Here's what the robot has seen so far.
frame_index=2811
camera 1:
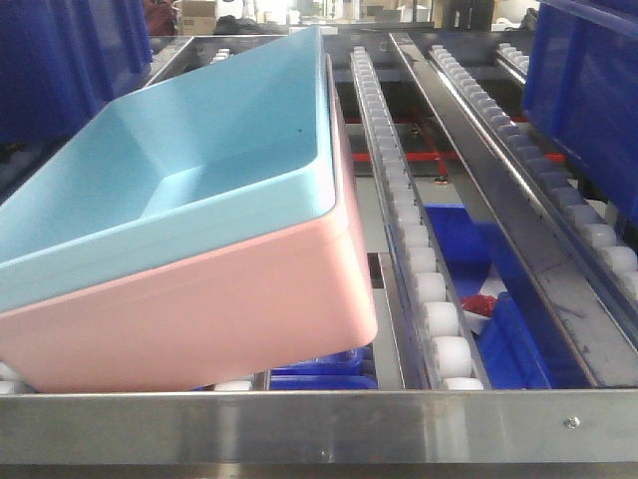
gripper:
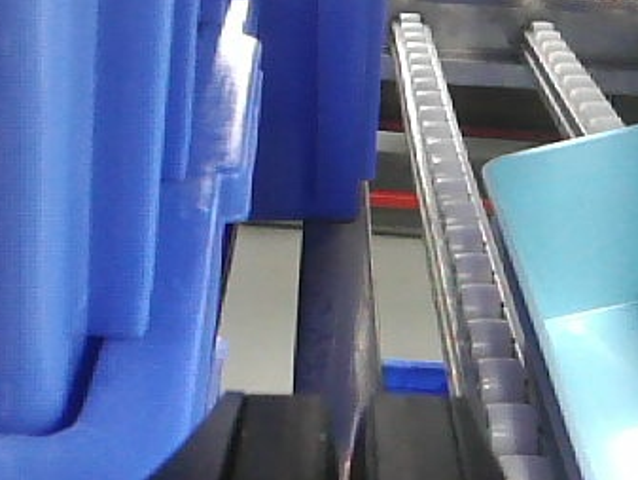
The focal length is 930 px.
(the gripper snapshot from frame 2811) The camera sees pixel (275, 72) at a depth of 52.3 cm.
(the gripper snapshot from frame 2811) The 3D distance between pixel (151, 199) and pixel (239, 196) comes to 10.4 cm.
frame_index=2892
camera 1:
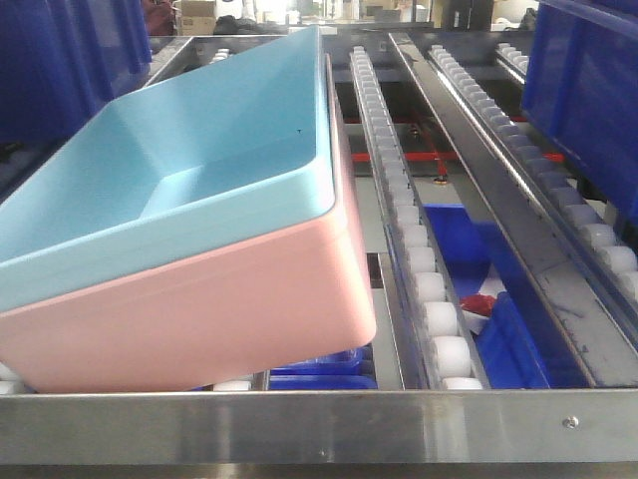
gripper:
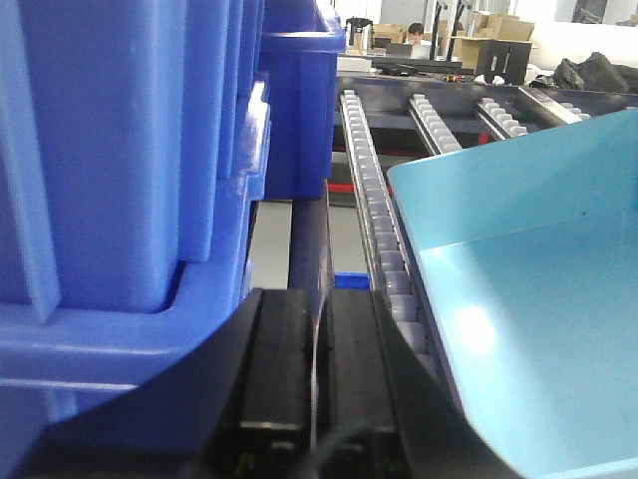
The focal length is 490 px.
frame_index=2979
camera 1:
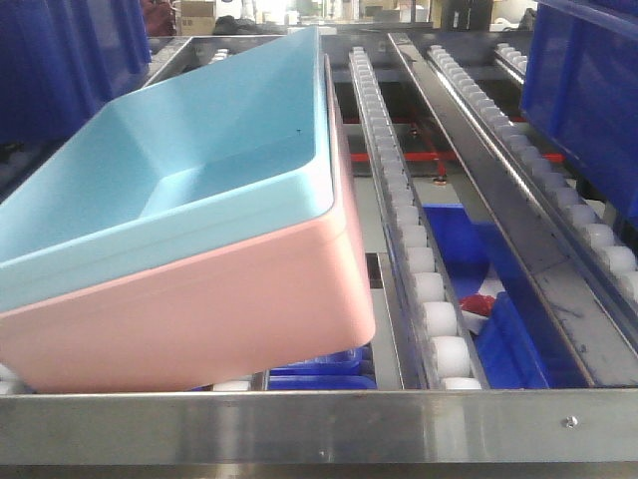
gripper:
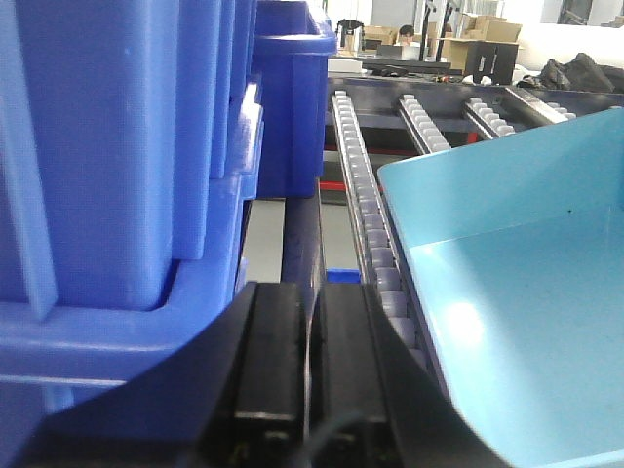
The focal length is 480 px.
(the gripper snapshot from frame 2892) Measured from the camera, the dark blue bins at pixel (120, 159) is 16.0 cm away.
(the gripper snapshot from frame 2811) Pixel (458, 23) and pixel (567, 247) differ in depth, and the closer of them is pixel (567, 247).
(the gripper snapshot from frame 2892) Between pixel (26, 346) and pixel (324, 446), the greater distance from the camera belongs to pixel (26, 346).
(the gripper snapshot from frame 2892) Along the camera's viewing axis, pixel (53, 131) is 15.7 cm out.
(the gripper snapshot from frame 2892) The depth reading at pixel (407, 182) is 46.6 cm.
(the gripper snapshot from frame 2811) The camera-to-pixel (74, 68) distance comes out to 17.1 cm.
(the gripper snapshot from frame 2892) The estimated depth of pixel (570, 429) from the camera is 31.0 cm.
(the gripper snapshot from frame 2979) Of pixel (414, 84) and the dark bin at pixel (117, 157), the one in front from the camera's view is the dark bin at pixel (117, 157).
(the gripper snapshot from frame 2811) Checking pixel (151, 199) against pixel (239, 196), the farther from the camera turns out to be pixel (239, 196).
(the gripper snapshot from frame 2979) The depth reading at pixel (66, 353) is 15.8 cm.
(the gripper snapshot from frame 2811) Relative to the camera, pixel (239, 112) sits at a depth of 33.2 cm.
